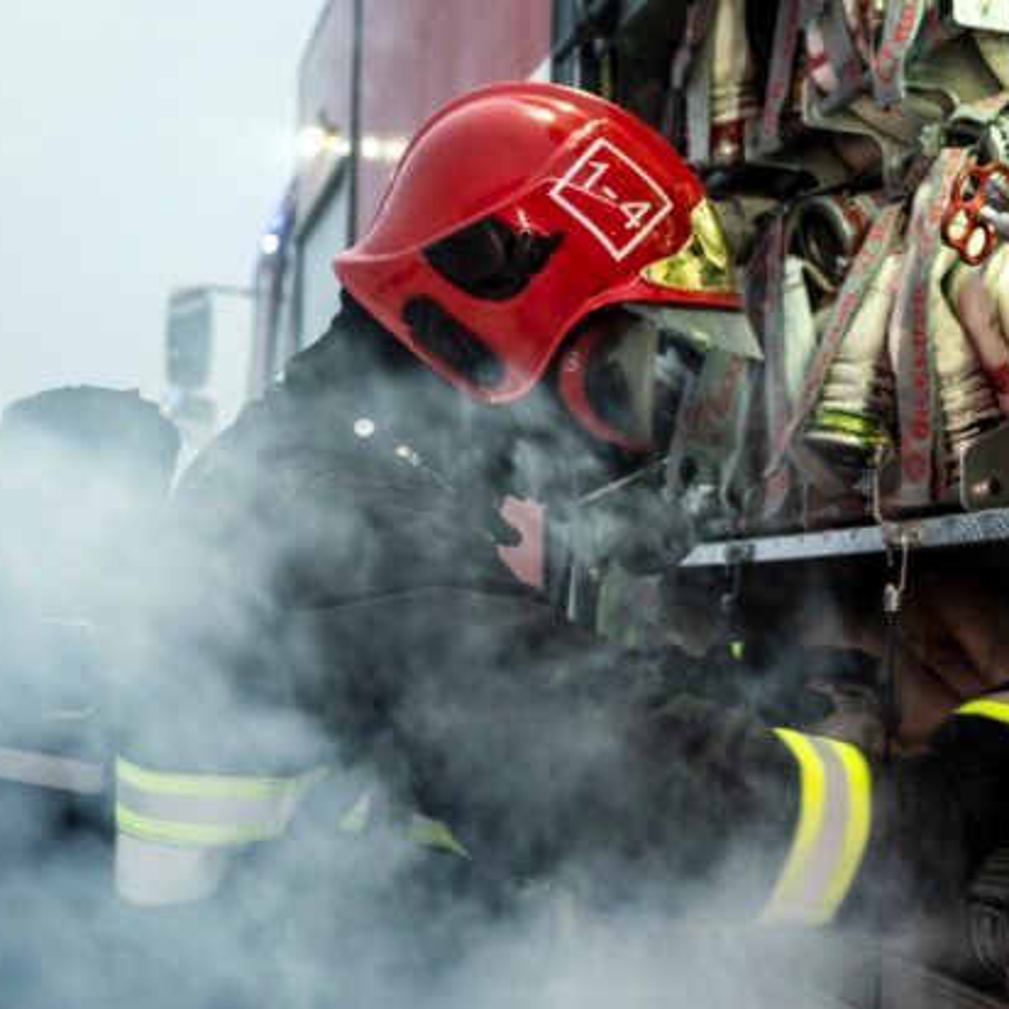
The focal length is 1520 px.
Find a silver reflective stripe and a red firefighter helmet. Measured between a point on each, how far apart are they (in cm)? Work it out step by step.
Silver reflective stripe: at (30, 765), depth: about 113.0 cm
Red firefighter helmet: at (536, 235), depth: about 123.8 cm
Difference in the image plane: about 55.5 cm
Depth difference = 123.8 - 113.0 = 10.8 cm
Total distance = sqrt(difference in the image plane^2 + depth difference^2) = sqrt(55.5^2 + 10.8^2) = 56.5 cm
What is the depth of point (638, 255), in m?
1.25
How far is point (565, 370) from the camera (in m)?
1.26
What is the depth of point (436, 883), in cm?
123.0
